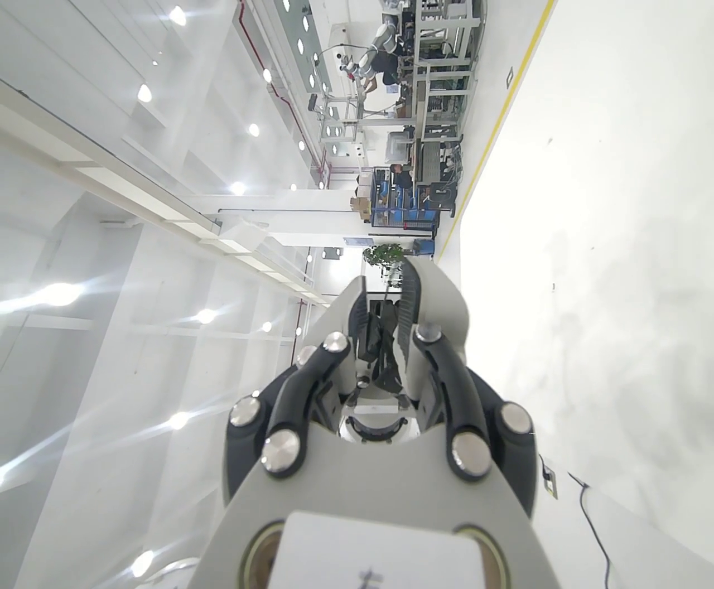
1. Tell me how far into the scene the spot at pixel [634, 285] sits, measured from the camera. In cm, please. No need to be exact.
The camera is 21 cm from the spot at pixel [634, 285].
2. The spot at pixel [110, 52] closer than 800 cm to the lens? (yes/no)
yes
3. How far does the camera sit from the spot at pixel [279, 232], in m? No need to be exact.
Roughly 5.19 m from the viewpoint.
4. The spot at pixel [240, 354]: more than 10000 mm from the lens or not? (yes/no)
no
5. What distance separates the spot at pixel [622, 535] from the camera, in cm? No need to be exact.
The depth is 90 cm.
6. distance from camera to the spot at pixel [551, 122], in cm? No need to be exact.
Somewhere near 35 cm.
